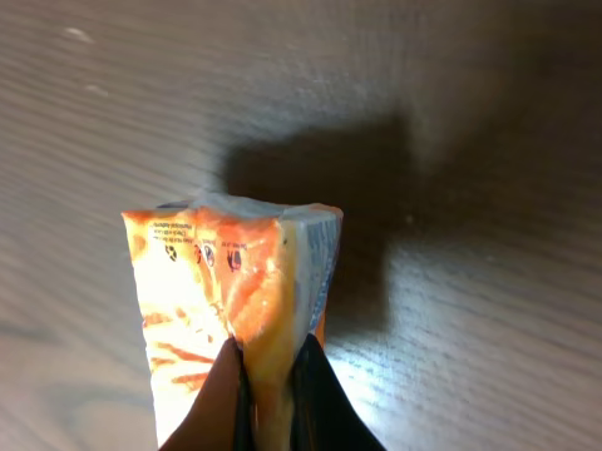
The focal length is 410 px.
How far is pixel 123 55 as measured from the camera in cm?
12.2

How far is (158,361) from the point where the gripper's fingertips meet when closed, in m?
0.033

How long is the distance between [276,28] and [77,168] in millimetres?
88

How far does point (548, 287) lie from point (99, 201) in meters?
0.141

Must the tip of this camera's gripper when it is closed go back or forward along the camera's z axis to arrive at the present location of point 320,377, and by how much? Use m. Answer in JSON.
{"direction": "back", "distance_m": 0.022}

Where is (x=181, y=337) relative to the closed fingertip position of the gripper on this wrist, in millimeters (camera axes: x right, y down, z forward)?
(-22, -6, 7)

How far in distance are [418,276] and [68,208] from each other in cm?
12.7

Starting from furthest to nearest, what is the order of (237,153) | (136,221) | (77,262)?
(77,262) → (237,153) → (136,221)

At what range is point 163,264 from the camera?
98 mm

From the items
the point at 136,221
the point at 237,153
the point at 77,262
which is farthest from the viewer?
the point at 77,262

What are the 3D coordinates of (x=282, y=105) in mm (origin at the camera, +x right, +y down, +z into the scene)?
(-5, -33, 112)

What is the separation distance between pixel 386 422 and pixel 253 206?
0.279 ft

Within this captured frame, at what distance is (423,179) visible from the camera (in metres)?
0.107

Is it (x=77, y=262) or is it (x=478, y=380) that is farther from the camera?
(x=77, y=262)

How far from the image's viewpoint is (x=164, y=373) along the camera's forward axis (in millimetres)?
107

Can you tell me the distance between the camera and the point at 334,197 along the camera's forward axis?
4.56 inches

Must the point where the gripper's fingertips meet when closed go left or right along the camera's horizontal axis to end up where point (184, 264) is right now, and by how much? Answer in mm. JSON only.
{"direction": "left", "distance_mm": 19}

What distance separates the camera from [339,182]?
11.4 centimetres

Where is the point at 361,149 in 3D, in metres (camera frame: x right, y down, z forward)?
(0.016, -0.020, 0.110)

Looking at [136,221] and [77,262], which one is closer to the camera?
[136,221]

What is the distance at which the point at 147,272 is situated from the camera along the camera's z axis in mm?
101

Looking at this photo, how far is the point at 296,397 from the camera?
2.91 inches

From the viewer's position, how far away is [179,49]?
116 mm

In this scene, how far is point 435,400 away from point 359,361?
24 mm

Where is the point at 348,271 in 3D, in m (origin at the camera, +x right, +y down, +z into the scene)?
(0.013, 0.013, 0.121)

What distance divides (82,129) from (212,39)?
0.059 m

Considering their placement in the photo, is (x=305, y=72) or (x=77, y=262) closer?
(x=305, y=72)
